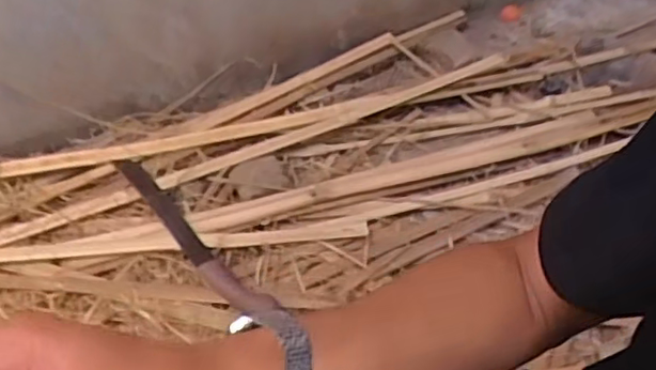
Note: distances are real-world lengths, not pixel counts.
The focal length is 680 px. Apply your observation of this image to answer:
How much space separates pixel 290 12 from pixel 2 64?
47.7 cm

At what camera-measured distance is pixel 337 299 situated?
979 millimetres

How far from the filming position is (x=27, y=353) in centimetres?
27.6

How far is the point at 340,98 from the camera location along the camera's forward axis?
1228 millimetres

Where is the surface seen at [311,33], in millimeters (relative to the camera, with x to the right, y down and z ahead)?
(-30, -278, 1254)

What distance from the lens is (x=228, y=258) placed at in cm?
102.5

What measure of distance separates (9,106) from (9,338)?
95.7 cm

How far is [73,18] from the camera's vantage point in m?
1.047

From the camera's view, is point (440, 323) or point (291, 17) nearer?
point (440, 323)

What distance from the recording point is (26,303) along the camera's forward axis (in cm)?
95.4

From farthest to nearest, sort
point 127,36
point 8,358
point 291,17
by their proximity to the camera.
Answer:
point 291,17 → point 127,36 → point 8,358

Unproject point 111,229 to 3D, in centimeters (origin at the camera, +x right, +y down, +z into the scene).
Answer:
(-34.0, 7.0, 107.2)

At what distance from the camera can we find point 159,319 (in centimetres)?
95.3

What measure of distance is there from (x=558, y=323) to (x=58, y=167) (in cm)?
91.8

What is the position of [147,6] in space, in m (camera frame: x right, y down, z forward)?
(-0.281, -0.277, 1.063)

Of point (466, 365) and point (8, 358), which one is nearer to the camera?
point (8, 358)

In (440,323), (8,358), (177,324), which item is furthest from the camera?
(177,324)

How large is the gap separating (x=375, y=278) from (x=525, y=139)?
362 mm

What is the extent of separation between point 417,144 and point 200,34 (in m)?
0.414

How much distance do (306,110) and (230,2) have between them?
22.3 cm

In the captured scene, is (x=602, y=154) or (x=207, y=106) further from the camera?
(x=207, y=106)

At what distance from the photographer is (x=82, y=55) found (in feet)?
3.616

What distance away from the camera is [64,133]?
1.191 metres
